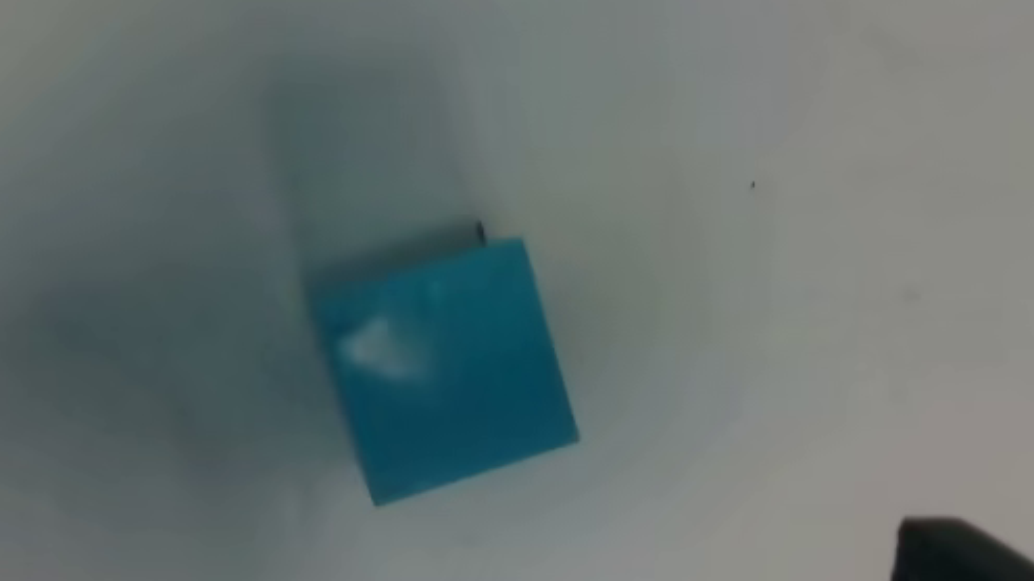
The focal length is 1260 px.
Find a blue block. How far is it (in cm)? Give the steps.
Position in the image: (440, 350)
Edges: (342, 400), (549, 341)
Apparent span = √((549 − 342)² + (400 − 341)²) = 215 px
Actual span ≈ 3.9 cm
Depth = focal length × actual span / apparent span = 1260 × 3.9 / 215 = 22.9 cm
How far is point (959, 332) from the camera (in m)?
0.281
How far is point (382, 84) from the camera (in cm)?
26.9
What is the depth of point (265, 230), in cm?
26.7
